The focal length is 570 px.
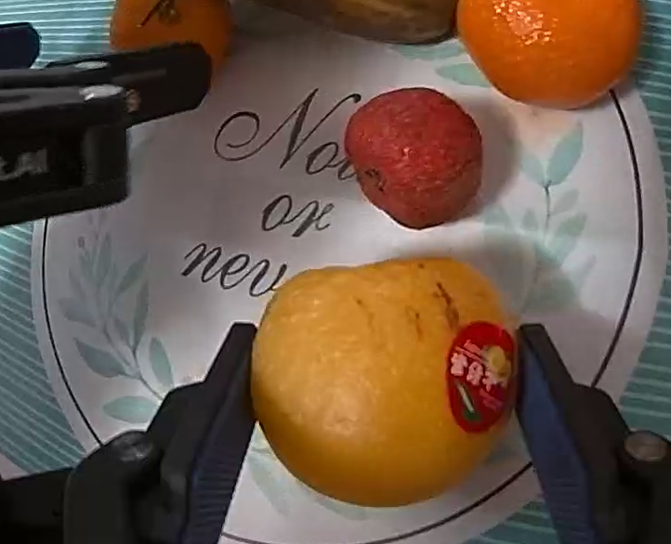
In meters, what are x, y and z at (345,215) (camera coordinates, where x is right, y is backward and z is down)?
(0.003, -0.153, -0.015)

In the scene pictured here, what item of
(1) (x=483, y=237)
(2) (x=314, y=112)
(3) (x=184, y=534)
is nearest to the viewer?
(3) (x=184, y=534)

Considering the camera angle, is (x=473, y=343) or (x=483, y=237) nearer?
(x=473, y=343)

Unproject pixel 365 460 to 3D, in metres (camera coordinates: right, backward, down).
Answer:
(0.005, -0.092, 0.032)

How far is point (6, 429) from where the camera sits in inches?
7.08

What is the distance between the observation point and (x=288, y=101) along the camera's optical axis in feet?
0.54

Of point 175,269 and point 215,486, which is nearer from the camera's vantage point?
point 215,486

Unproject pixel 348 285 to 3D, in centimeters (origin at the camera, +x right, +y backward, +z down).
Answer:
(0.2, -10.3, 0.2)

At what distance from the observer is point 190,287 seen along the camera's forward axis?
164mm

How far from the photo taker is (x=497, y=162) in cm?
14.2

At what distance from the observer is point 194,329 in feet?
0.53

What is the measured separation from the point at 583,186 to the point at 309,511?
11.0 centimetres

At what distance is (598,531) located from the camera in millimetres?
65

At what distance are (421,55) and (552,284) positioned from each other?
7.6 cm

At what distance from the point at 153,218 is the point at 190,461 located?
0.358 feet

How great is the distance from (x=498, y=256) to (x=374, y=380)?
2.39 inches

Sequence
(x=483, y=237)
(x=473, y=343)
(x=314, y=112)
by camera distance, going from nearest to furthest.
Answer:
1. (x=473, y=343)
2. (x=483, y=237)
3. (x=314, y=112)

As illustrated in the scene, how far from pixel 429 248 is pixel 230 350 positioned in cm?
6.0

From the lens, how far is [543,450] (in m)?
0.09

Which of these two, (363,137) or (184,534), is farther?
(363,137)

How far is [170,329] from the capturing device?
16.4 cm

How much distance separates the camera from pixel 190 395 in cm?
9.7

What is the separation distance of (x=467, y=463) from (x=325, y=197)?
0.09m
